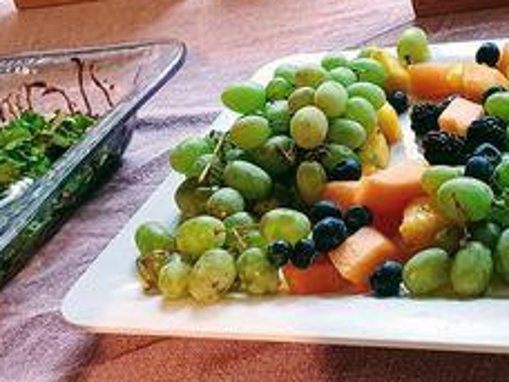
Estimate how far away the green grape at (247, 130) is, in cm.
63.7
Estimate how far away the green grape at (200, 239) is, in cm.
56.8
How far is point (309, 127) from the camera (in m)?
0.62
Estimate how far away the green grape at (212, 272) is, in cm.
54.4
